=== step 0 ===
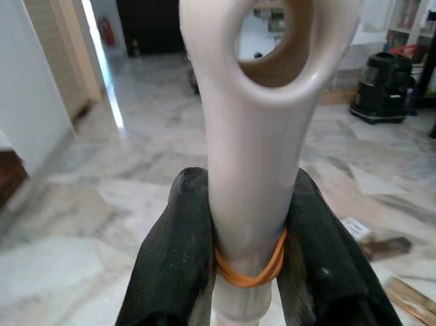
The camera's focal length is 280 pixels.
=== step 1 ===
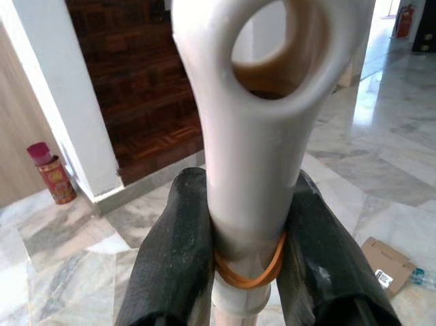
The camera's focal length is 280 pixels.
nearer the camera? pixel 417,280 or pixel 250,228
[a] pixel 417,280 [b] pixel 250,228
b
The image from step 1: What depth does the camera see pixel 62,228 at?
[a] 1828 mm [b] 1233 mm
b
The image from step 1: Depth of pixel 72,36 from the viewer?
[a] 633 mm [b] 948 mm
b
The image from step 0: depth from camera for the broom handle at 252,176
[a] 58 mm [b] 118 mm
a
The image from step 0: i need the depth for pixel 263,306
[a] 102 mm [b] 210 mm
a
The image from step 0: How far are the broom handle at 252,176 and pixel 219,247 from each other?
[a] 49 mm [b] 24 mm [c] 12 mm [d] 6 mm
b
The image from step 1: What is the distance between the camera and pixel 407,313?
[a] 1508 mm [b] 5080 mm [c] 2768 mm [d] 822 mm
d
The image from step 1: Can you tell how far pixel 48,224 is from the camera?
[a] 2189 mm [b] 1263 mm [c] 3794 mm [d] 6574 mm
b
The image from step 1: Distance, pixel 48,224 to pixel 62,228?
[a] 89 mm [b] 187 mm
a
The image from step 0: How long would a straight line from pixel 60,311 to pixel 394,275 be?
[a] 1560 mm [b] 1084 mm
b
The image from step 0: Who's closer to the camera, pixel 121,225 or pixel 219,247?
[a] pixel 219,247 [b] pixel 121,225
a
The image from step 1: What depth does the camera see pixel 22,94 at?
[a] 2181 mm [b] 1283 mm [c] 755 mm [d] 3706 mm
b
